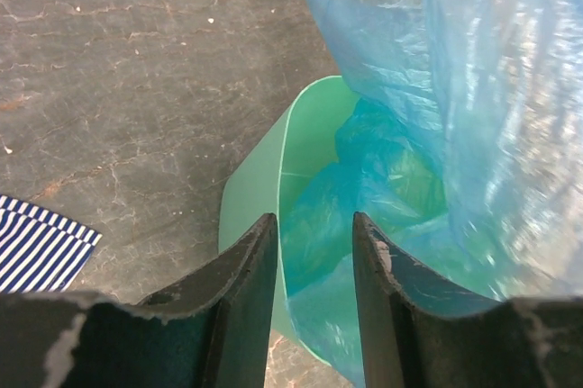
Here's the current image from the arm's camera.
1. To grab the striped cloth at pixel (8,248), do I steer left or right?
left
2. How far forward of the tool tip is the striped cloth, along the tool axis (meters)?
0.105 m
